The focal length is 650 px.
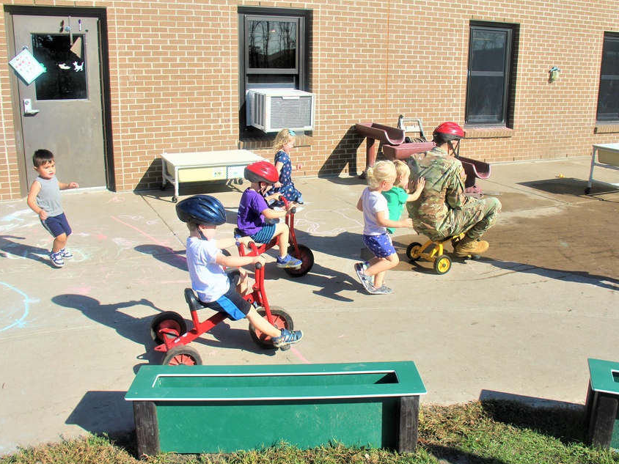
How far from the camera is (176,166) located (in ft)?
29.2

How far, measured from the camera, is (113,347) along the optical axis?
4.90m

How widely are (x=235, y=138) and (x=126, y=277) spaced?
14.4 feet

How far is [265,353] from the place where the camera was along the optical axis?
16.0ft

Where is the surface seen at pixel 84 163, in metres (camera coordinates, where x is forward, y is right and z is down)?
(9.52, -3.30, -1.00)

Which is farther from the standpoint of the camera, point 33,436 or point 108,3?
point 108,3

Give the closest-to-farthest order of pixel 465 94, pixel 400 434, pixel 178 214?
pixel 400 434 < pixel 178 214 < pixel 465 94

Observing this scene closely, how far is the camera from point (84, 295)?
19.3 feet

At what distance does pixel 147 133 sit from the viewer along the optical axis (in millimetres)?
9627

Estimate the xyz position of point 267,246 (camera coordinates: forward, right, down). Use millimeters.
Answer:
(6188, -404, 141)

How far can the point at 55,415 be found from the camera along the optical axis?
4.02 meters

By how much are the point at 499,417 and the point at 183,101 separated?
23.6ft

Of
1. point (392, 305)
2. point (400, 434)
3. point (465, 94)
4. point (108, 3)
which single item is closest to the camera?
point (400, 434)

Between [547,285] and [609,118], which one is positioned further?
[609,118]

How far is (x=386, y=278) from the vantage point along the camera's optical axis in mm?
6548

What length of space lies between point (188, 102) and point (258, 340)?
5.83 meters

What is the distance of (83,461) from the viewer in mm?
3545

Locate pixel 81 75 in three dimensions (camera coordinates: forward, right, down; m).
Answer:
(9.29, -3.26, -2.25)

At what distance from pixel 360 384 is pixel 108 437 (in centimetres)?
151

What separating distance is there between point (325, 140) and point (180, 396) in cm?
797

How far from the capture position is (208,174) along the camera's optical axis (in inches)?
356

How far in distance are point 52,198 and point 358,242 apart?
3.40 m
